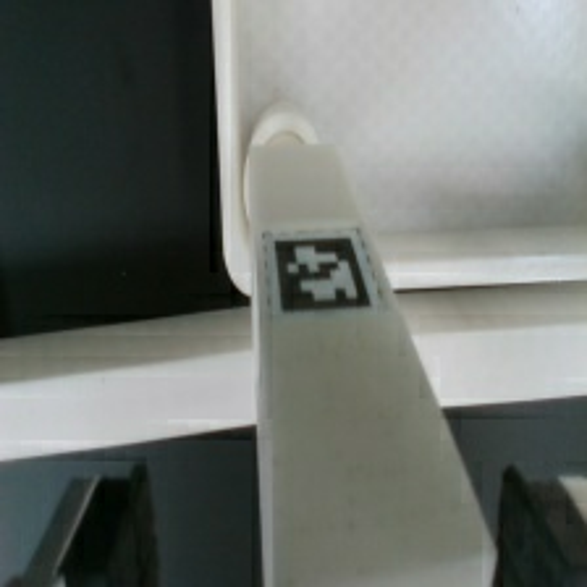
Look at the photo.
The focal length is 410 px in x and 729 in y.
The camera sees the spot at pixel (x=17, y=113) at a depth of 17.8 centimeters.
Measured from the camera, the spot at pixel (x=407, y=284) is 18.2 centimeters away.
The distance from the camera to the spot at pixel (x=224, y=108) is 15.5 centimeters.
